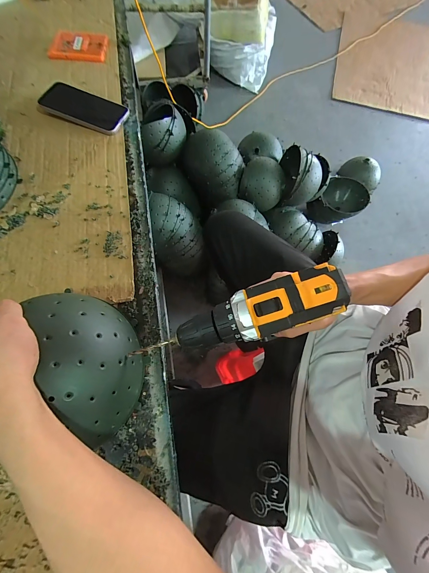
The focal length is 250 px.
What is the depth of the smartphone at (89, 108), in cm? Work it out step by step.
Opposite edges: (42, 94), (122, 124)
Actual size across the line of sight ≈ 17.1 cm
Size in the image = sqrt((122 - 42)^2 + (124 - 94)^2) = 85 px
Distance from the camera = focal length * actual size / size in the image = 250 * 17.1 / 85 = 50.3 cm
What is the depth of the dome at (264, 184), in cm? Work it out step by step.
Opposite edges: (262, 156), (262, 213)
Actual size across the line of sight ≈ 22.1 cm
Size in the image = 213 - 156 = 57 px
Distance from the camera = focal length * actual size / size in the image = 250 * 22.1 / 57 = 96.9 cm
